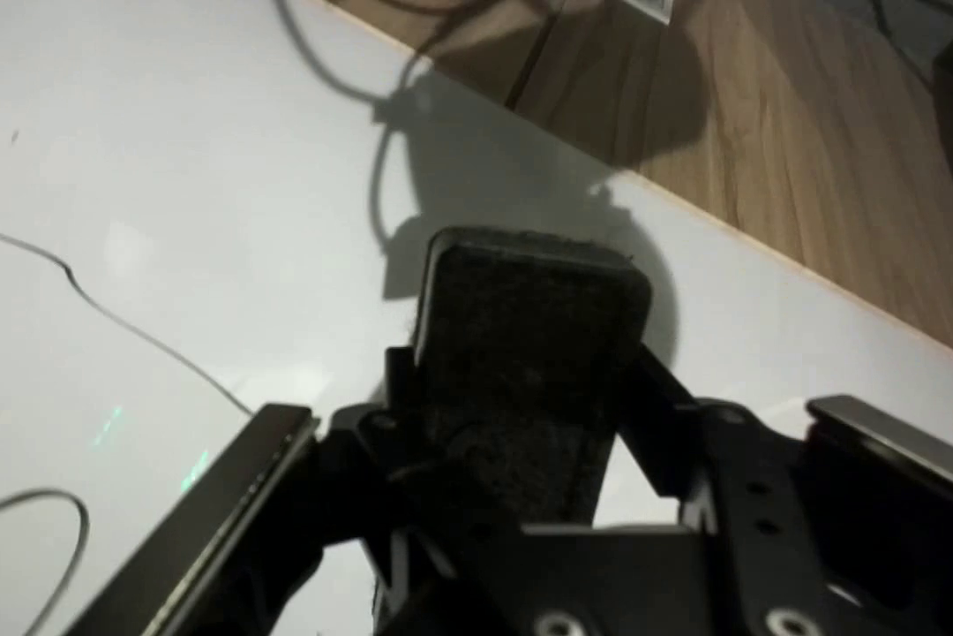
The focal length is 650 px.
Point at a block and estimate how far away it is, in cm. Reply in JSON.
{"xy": [535, 319], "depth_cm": 14.6}
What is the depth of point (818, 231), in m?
0.666
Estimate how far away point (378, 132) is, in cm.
49.6
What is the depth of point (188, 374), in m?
0.330
